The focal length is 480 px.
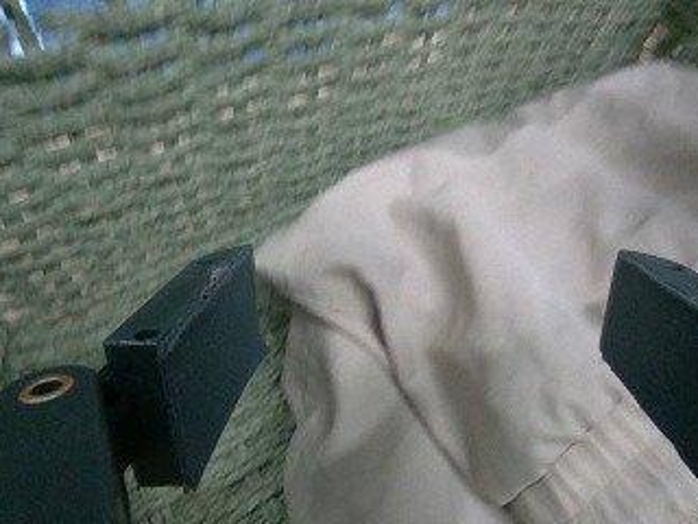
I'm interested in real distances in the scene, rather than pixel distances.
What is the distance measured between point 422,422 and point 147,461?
0.300ft

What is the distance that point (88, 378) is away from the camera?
67 millimetres

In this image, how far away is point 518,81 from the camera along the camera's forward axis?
24.7 cm

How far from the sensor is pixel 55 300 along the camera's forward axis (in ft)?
0.611

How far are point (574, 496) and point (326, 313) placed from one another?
0.087 m

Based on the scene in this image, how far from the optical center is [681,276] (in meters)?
0.081

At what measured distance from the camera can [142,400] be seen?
0.070 meters

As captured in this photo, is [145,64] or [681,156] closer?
[145,64]

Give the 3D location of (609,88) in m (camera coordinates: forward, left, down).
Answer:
(0.239, -0.138, -0.092)

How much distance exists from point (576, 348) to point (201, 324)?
0.379 ft

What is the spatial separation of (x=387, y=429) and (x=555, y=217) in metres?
0.131

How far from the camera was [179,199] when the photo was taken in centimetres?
18.5

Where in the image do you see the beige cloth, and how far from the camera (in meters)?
[494,317], 0.148 meters

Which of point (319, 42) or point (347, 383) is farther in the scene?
point (319, 42)

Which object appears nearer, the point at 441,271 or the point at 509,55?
the point at 441,271

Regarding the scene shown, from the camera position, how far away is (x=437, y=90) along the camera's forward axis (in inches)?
8.48

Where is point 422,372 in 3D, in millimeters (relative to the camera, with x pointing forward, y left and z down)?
(151, -24, 35)

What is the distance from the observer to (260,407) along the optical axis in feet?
0.576

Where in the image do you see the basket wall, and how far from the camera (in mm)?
(145, 140), 157 mm
